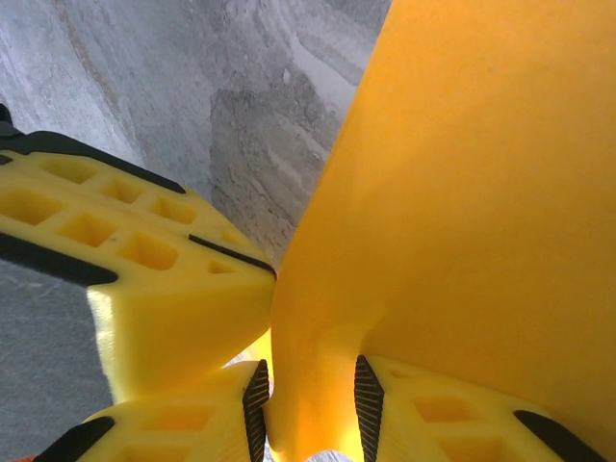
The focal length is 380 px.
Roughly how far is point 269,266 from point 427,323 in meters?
0.037

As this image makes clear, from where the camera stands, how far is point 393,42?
64 mm

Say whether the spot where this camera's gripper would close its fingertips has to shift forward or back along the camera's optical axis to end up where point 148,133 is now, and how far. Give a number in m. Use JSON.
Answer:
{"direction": "forward", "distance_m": 0.045}

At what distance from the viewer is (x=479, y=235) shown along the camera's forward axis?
0.063 m

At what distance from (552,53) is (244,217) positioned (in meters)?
0.083

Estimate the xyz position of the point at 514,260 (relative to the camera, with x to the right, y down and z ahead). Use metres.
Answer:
(0.033, 0.005, 0.060)

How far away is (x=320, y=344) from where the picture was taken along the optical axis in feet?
0.306

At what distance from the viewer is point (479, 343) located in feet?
0.224

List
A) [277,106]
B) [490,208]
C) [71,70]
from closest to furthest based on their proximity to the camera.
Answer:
[490,208] → [277,106] → [71,70]

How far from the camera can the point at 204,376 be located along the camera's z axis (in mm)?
79

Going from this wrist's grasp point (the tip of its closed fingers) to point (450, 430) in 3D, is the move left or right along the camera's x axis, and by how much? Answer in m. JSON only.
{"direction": "right", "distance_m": 0.021}

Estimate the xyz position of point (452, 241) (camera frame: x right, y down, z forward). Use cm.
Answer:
(2.5, 0.2, 6.6)

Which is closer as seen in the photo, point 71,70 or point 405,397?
point 405,397

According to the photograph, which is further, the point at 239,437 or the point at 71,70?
the point at 71,70

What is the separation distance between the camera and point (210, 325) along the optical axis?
0.076 m

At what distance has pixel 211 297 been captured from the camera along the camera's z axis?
2.90 inches

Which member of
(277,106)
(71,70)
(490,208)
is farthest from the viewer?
(71,70)

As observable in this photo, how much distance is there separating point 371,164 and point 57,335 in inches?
2.50

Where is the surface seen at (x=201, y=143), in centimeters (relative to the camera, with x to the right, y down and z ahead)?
(-3.3, -2.7, 11.6)

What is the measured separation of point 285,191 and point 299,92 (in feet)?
0.080

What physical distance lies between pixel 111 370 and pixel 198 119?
75 millimetres

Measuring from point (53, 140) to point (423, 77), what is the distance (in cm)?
9.0

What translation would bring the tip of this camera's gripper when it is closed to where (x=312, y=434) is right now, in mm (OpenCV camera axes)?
(0, 18, 4)

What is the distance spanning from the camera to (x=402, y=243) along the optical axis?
0.242ft

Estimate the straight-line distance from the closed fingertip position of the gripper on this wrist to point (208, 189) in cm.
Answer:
6.6

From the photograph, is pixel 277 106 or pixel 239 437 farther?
pixel 277 106

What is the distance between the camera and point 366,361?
0.280ft
